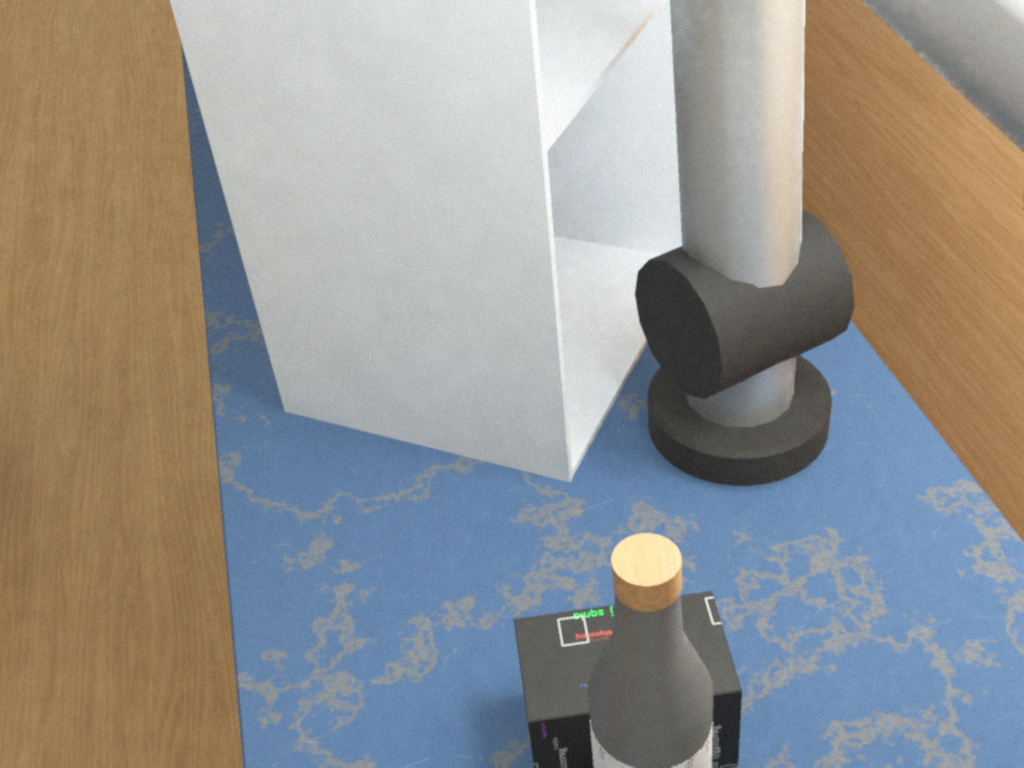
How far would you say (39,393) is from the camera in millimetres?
2555

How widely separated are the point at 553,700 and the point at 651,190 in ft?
1.726

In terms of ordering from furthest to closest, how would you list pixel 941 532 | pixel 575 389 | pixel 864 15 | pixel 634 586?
pixel 864 15, pixel 575 389, pixel 941 532, pixel 634 586

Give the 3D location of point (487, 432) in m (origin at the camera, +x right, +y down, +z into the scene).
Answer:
(-0.018, 0.036, 0.901)

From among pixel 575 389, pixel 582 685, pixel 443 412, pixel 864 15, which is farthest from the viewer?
pixel 864 15

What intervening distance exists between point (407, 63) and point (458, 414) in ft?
0.912

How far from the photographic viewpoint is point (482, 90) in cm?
71.2

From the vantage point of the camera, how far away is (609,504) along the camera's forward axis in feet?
2.879

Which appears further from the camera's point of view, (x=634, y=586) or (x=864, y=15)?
(x=864, y=15)

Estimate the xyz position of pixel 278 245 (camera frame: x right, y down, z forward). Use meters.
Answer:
(-0.165, -0.098, 0.867)

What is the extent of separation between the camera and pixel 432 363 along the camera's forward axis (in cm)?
87.8

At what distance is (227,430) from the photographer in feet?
3.204

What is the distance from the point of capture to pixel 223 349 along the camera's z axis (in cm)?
105.8

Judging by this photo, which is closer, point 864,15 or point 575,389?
point 575,389

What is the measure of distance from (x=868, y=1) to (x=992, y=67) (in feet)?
0.291

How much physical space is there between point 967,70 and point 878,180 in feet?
2.962

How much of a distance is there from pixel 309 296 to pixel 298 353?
0.208 feet

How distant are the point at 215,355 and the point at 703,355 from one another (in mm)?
450

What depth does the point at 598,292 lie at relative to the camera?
1062 millimetres

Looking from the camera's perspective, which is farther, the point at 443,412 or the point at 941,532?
the point at 443,412

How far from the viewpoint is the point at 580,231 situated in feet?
3.672

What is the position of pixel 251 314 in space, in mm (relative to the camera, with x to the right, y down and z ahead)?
(-232, -62, 1094)

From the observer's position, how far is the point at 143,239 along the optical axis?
2.979m
